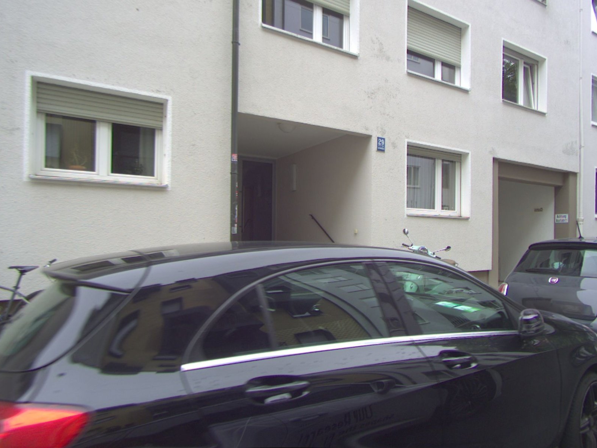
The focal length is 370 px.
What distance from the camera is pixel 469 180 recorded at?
336 inches

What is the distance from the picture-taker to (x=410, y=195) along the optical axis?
8.29 meters

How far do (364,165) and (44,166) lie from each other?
516 centimetres

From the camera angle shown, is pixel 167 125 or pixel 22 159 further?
pixel 167 125

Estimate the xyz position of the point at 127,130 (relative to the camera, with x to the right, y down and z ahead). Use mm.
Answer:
(-3588, -1876, 7642)

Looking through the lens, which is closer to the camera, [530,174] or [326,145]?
[326,145]

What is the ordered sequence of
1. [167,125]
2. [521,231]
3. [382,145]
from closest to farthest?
[167,125]
[382,145]
[521,231]

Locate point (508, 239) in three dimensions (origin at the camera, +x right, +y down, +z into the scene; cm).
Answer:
(696, 49, 1236)

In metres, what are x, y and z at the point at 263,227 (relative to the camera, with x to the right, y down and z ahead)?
(-1.06, 0.09, 11.18)

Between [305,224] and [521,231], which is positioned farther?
[521,231]

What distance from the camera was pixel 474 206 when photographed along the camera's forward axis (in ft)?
28.3

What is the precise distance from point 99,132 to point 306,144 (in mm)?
5009

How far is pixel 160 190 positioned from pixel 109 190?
0.64 meters

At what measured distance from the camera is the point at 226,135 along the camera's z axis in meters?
5.60

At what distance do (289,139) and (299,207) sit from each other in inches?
64.2

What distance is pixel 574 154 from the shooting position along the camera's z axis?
11008 millimetres

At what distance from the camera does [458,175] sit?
28.2 feet

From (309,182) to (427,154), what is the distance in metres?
2.70

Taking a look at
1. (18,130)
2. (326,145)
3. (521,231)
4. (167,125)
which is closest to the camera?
(18,130)

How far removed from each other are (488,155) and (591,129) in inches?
219

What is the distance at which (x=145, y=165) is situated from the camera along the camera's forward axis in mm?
5389

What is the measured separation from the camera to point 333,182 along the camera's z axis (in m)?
7.98

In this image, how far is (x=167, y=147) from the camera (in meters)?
5.13
